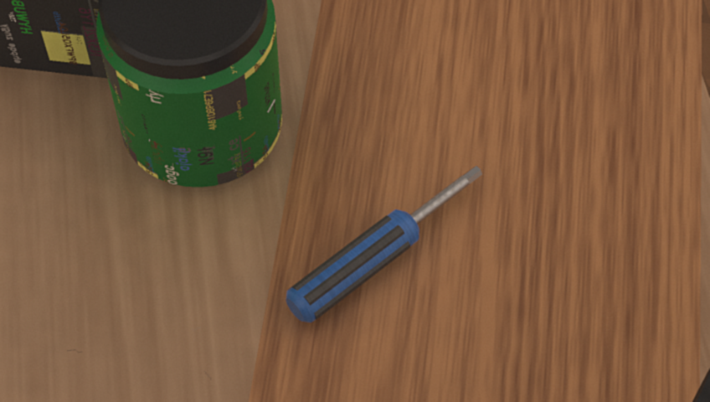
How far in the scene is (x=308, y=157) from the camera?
77.0 centimetres

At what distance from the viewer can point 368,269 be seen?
2.352 feet

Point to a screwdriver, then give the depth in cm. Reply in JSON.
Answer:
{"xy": [365, 255], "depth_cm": 71.5}

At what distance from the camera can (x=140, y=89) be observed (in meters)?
0.68

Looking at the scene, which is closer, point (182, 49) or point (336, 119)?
point (182, 49)

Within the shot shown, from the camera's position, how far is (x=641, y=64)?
31.65 inches

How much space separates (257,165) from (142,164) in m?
0.06

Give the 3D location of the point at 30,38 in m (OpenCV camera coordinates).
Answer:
(-0.179, -0.090, 0.773)

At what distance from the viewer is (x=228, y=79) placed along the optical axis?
682mm

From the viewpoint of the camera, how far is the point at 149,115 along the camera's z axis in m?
0.70

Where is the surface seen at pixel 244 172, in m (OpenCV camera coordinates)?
(-0.060, -0.015, 0.757)

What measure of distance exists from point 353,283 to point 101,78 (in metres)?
0.20

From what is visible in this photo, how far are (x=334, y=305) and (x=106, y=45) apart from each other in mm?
173

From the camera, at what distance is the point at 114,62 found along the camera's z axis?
68.7 cm

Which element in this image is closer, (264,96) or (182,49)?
(182,49)

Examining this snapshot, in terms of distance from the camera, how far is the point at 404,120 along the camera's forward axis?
783 millimetres

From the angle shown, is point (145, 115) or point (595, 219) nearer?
point (145, 115)

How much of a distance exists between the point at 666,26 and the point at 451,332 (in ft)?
0.78
